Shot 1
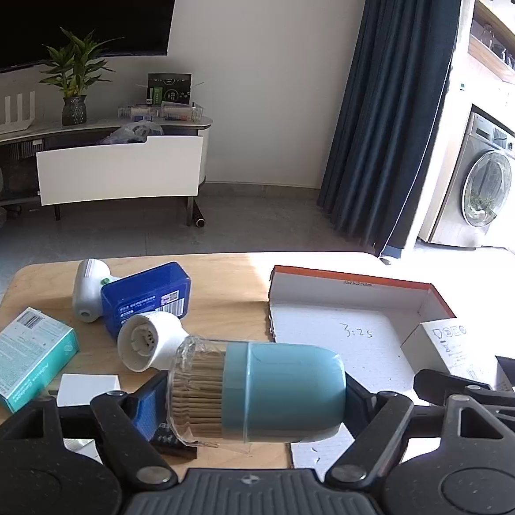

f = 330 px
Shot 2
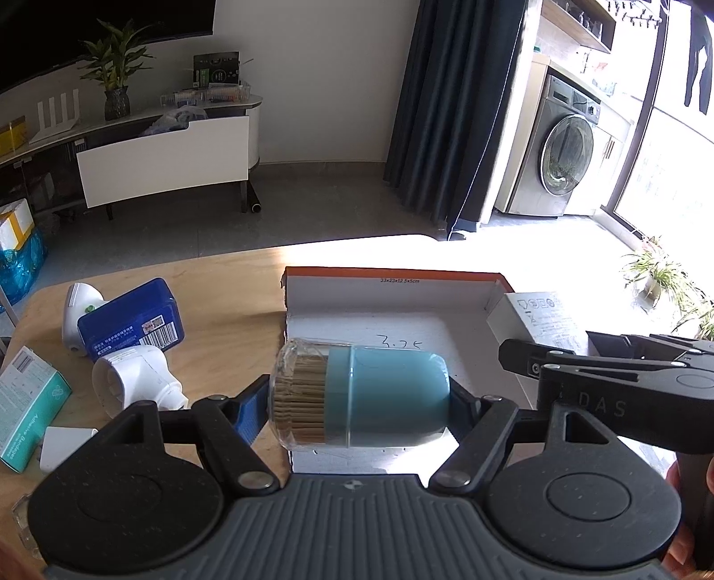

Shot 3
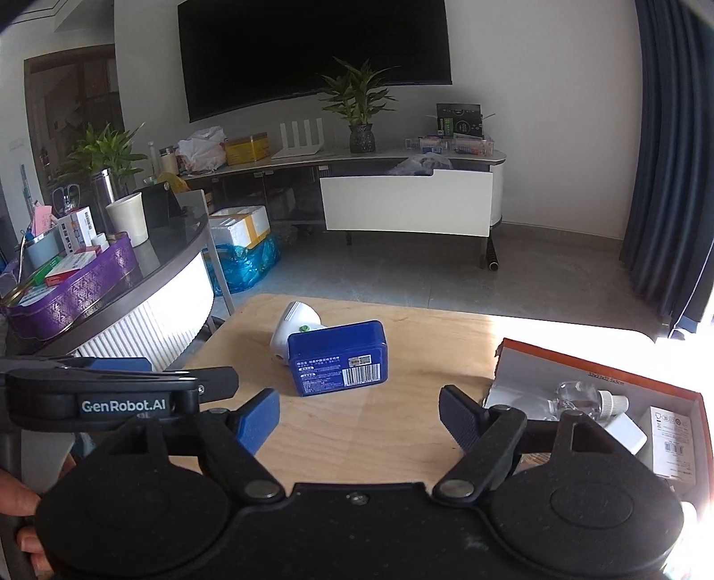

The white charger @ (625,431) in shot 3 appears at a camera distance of 8 in.
